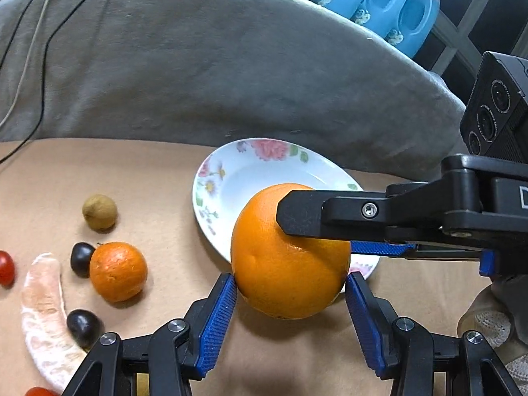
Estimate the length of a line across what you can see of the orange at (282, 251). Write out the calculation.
True size ≈ 6.3 cm
Edges: (248, 202), (323, 308)
Size in pixels = √((323 - 248)² + (308 - 202)²) = 130 px
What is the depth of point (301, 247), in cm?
10.3
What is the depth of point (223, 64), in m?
0.199
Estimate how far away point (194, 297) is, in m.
0.155
